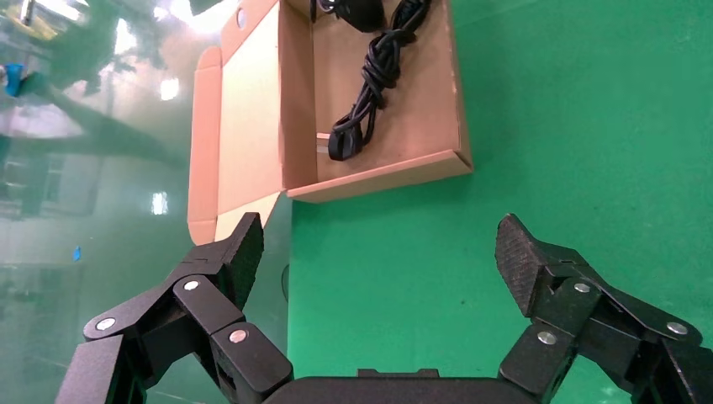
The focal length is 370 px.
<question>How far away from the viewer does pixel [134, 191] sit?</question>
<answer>59.9 centimeters or so.</answer>
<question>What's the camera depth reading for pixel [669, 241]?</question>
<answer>Pixel [669, 241] sits about 25.1 centimeters away.</answer>
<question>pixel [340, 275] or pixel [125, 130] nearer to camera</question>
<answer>Pixel [340, 275] is nearer the lens.</answer>
